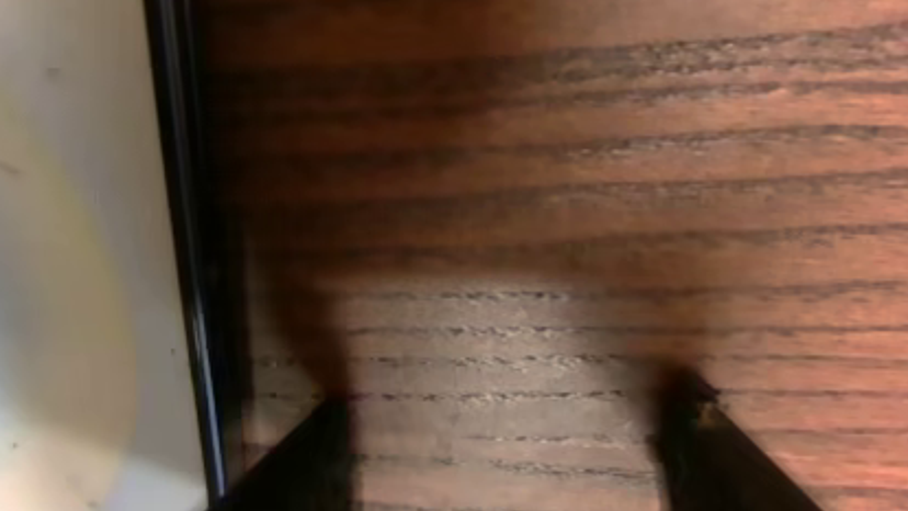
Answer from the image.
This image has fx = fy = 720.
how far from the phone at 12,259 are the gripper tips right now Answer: ~62 millimeters.
